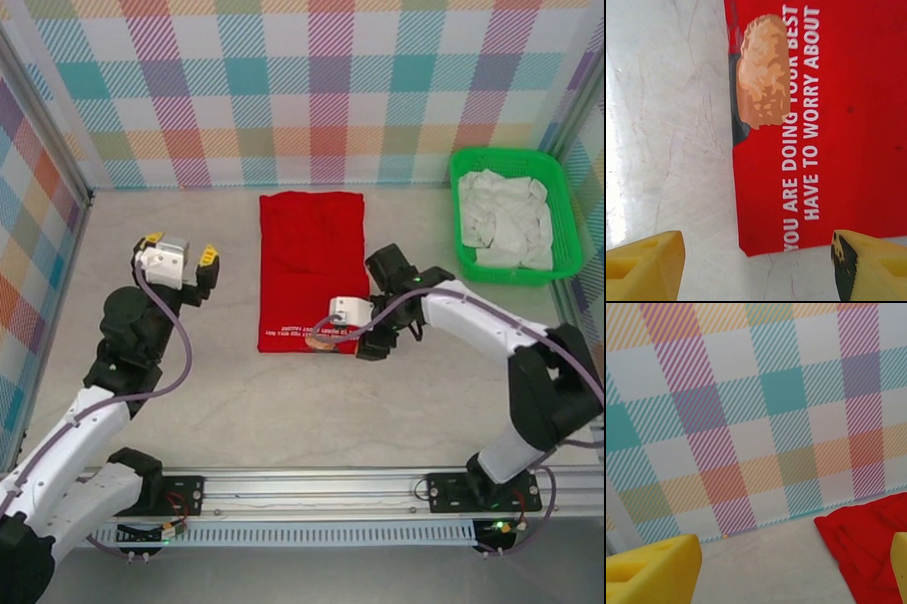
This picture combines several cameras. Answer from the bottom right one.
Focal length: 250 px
Distance of the t-shirt at pixel x=872, y=532 from the gripper fingertips? Roughly is fine. -> 44 centimeters.
